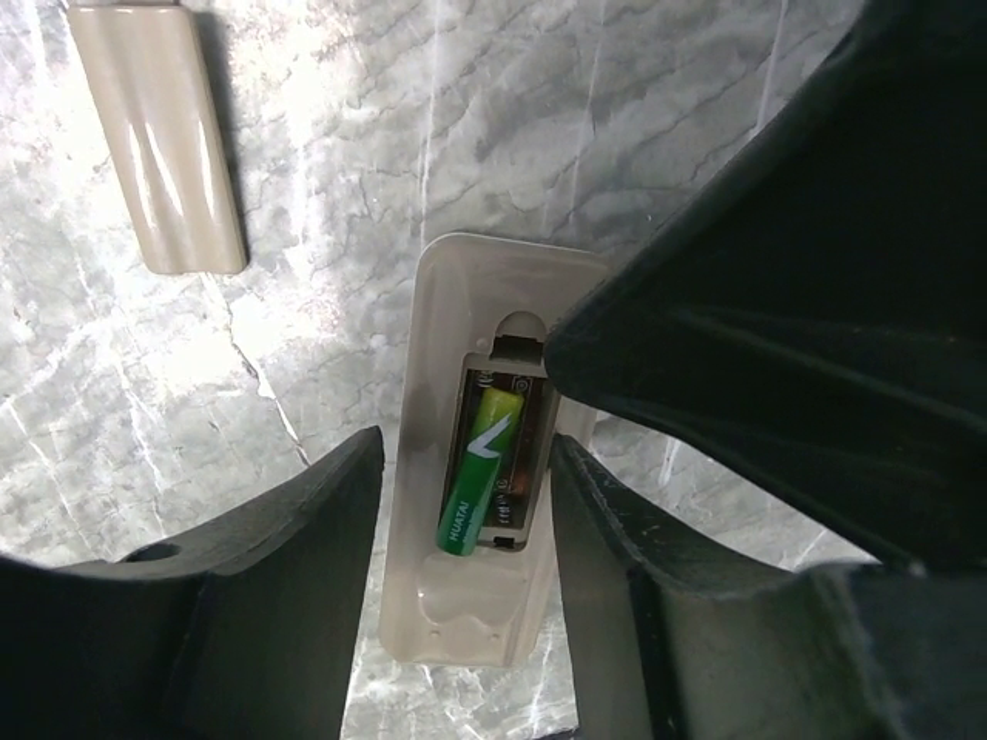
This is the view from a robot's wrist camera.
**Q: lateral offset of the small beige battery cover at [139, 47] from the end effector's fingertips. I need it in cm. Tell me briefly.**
6.5 cm to the left.

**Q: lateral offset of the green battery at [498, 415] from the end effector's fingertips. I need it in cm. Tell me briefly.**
0.8 cm to the right.

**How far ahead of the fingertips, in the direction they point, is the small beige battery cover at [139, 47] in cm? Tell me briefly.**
Still 4.3 cm.

